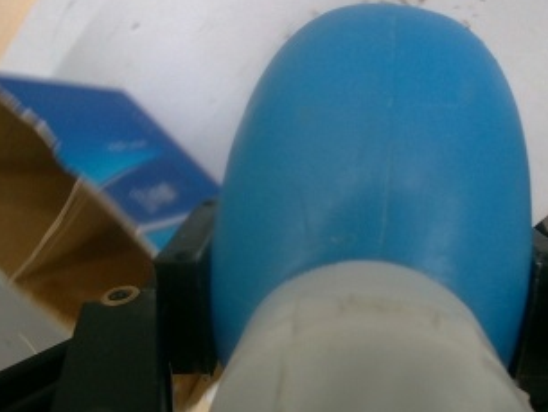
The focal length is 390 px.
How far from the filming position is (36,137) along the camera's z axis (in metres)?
0.342

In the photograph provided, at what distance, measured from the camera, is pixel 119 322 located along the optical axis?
67 mm

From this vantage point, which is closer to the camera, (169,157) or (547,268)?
(547,268)

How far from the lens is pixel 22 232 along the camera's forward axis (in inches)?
12.30

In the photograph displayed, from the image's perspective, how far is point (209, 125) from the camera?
0.394 meters

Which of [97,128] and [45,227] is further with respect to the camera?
[45,227]

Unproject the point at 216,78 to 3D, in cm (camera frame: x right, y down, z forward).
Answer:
(-5.5, -12.4, 38.2)

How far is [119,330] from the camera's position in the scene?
6.6 cm

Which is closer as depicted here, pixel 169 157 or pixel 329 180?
pixel 329 180

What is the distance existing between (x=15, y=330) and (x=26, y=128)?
1.132m

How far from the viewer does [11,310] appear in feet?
3.924

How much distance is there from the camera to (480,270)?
67mm

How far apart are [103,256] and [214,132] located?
0.154 meters

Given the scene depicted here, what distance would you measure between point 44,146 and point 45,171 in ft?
0.084

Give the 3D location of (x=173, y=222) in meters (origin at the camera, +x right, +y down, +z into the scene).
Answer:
(-0.072, 0.012, 0.290)

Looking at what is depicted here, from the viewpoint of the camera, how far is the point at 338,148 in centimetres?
6.9

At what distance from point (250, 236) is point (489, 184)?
4.6 centimetres

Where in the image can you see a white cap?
[367,349]
